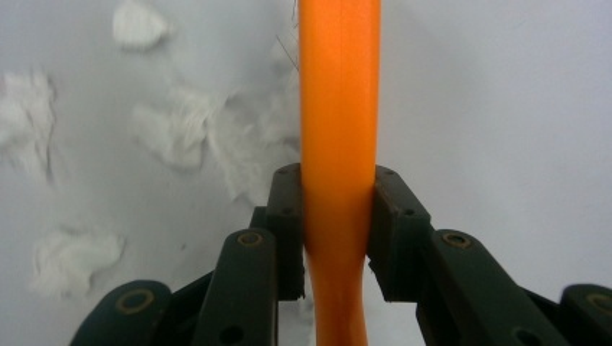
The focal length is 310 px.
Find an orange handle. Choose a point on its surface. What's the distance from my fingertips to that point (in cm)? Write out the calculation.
Where the fingertips would meet: pixel (330, 190), depth ≈ 11.2 cm
Orange handle: pixel (338, 22), depth ≈ 7.9 cm
Ahead = object depth - fingertip depth = 7.9 - 11.2 = -3.3 cm
Right of the fingertips ≈ 0.0 cm
Down from the fingertips ≈ -4.5 cm
Straight-line distance = √(ahead² + right² + down²) = √((-3.3)² + 0.0² + (-4.5)²) = 5.6 cm
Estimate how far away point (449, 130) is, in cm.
19.0
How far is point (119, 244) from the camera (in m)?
0.18
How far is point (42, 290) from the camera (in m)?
0.18
